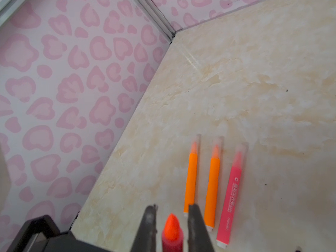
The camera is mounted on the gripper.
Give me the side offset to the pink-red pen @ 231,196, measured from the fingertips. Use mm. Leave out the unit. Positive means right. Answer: +88
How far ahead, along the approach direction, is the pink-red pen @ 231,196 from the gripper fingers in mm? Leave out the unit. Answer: 133
